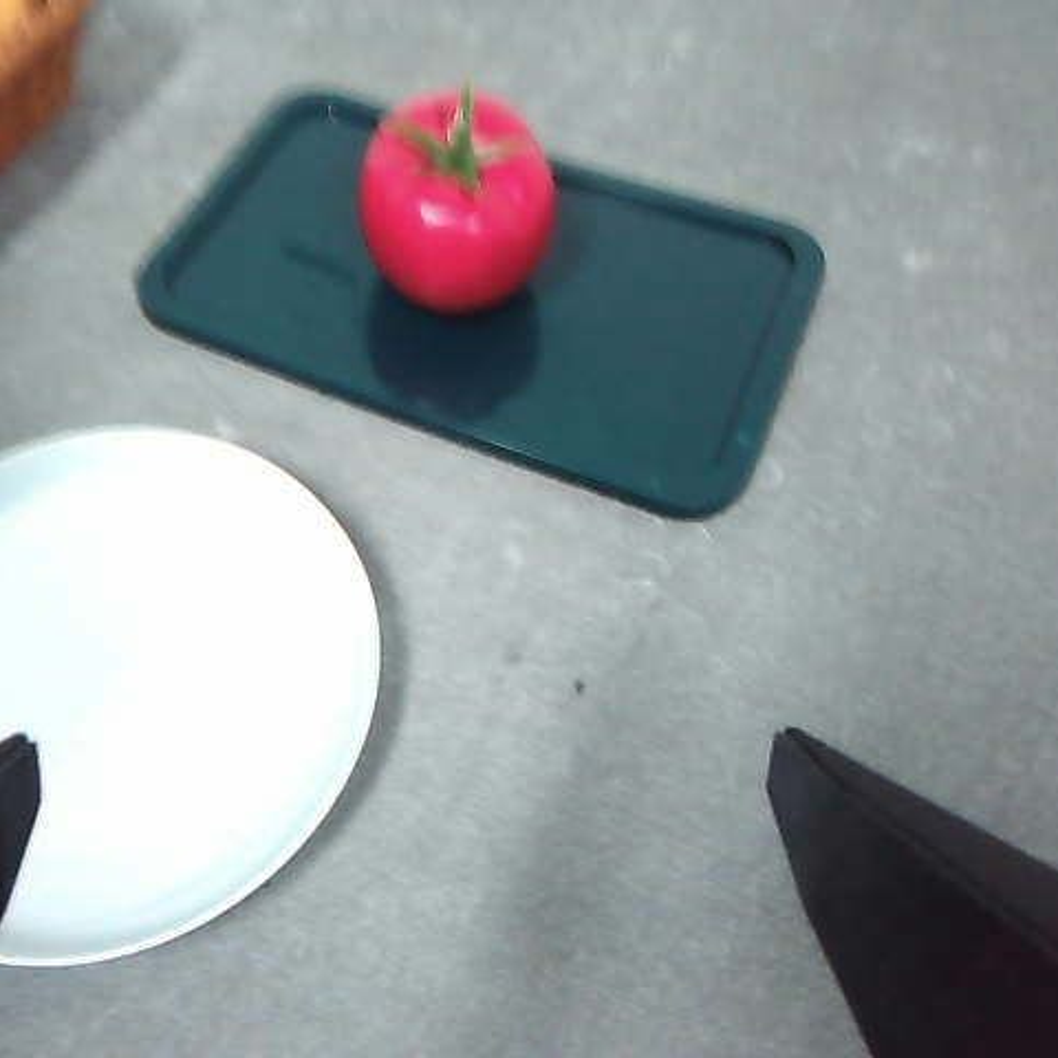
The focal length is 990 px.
Operator: The tray or the table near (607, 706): which one is farther away from the camera? Use a full sentence.
Robot: As for the tray and the table, the farther away is the tray.
Operator: If I'm looking through this camera, how far away is the plate, in meters? Use a full sentence.
Robot: Looking through the camera, the plate is about 0.337 m away.
Operator: Quick one: is the tomato under 0.1 m wide?
Robot: yep
Operator: How far would I have to move to get from the tomato near (457, 199) to the tray near (673, 331) in a straight line, in meters? Use a full sentence.
Robot: A string stretched from the tomato to the tray would measure 0.111 m.
